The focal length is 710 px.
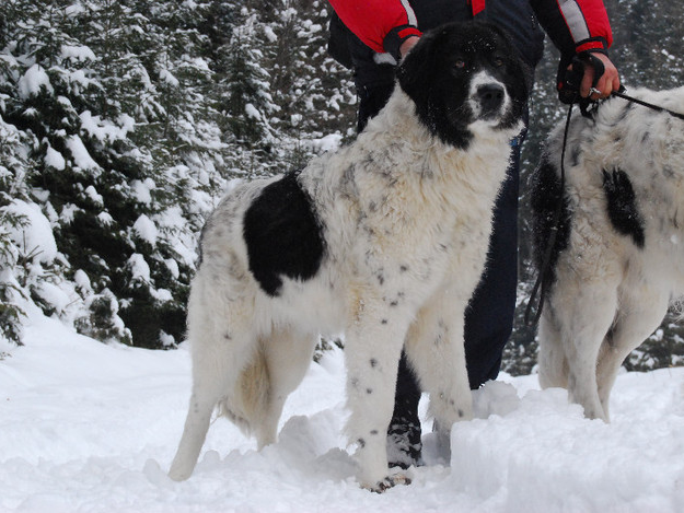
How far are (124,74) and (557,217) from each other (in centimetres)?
786

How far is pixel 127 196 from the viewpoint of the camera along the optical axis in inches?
372

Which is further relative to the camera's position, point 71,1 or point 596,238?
point 71,1

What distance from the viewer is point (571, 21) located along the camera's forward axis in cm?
364

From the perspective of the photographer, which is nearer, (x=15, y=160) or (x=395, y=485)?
(x=395, y=485)

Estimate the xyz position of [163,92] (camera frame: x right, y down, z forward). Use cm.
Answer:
(-270, -249, 1079)

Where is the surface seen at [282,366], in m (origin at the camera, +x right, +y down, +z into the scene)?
(-0.32, 0.60, 3.86)

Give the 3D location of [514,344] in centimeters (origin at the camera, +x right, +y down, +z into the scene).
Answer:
(556, 282, 2269)

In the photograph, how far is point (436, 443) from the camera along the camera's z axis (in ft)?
11.6

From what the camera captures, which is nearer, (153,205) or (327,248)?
(327,248)

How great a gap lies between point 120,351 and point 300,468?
5.79 meters

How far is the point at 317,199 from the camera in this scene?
10.6ft

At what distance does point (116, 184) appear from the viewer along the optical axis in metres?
9.37

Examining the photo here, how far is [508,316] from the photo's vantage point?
3.68 metres

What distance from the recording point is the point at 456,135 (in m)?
3.02

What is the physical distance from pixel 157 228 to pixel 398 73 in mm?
7177

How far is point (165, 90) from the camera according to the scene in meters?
10.8

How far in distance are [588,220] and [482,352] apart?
879 millimetres

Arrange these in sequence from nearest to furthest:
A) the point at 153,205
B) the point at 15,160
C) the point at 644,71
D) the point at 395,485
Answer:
the point at 395,485
the point at 15,160
the point at 153,205
the point at 644,71

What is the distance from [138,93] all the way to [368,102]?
7091 millimetres

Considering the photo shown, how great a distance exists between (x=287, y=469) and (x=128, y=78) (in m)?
8.06

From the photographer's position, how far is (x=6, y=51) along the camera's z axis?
8818 millimetres

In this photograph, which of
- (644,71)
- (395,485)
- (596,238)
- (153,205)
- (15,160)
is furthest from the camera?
(644,71)
